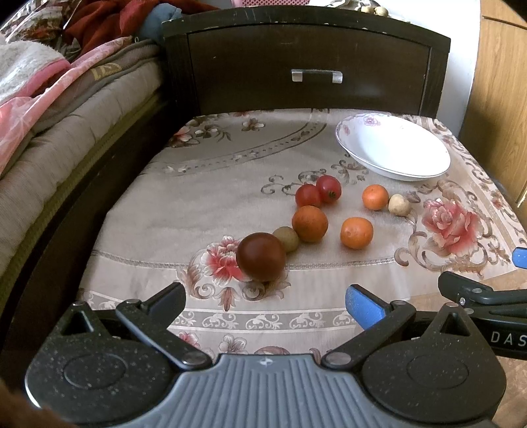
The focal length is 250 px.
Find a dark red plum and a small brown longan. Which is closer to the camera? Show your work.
Dark red plum: pixel (261, 257), depth ~ 18.4 cm
Small brown longan: pixel (286, 238), depth ~ 21.0 cm
Depths: 18.4 < 21.0
Closer: dark red plum
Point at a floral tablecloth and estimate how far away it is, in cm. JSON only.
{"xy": [164, 210], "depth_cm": 25.8}
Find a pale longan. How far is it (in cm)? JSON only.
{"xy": [399, 204], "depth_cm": 22.7}
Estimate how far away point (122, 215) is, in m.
0.242
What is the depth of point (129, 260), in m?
0.211
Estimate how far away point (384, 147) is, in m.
0.320
